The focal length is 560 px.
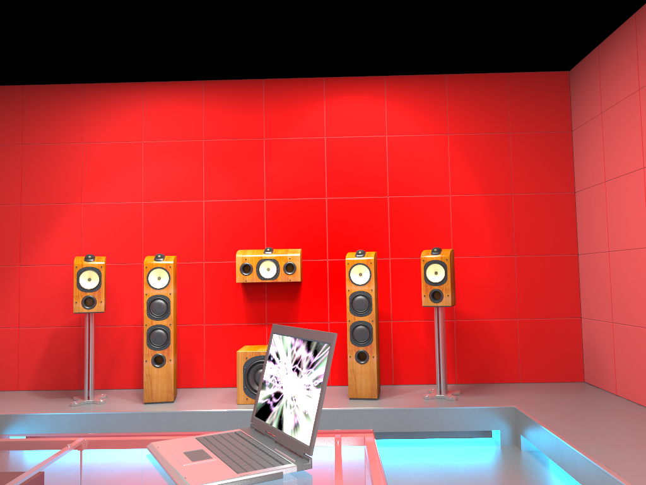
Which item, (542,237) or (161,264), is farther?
(542,237)

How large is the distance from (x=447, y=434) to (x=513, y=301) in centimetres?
124

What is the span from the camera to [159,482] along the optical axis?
113 centimetres

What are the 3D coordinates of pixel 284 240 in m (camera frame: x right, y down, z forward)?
(-0.31, -0.02, 4.52)

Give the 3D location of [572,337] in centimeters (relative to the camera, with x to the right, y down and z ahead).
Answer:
(197, 75, 442)

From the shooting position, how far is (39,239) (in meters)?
4.56

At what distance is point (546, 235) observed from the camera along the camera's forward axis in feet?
14.7

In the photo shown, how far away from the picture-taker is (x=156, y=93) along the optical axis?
462cm

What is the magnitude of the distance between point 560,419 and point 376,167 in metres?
2.28

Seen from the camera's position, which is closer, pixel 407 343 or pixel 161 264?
pixel 161 264

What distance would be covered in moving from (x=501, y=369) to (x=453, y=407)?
0.97m

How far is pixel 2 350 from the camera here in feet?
14.8

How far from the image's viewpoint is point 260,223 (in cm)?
453

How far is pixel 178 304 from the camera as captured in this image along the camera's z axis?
4.50 m

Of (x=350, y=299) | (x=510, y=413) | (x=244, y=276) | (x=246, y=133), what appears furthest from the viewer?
(x=246, y=133)

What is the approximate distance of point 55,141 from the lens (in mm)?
4608

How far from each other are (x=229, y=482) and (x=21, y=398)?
150 inches

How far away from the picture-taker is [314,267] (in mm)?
4495

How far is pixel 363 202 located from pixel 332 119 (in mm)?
732

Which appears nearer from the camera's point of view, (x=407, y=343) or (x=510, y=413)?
(x=510, y=413)

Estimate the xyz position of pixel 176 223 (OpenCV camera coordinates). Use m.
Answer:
(-1.19, -0.16, 4.54)

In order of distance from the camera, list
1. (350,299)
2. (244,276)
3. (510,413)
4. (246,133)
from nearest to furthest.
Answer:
(510,413) < (350,299) < (244,276) < (246,133)

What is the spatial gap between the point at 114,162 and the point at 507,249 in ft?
10.7
